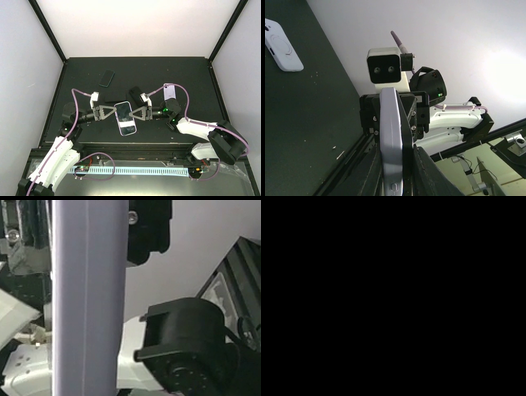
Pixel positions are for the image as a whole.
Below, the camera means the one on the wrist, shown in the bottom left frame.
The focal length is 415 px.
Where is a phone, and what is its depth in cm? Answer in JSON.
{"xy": [88, 319], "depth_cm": 7.4}
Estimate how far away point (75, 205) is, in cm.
7.1
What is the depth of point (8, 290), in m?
0.361
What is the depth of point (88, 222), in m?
0.072
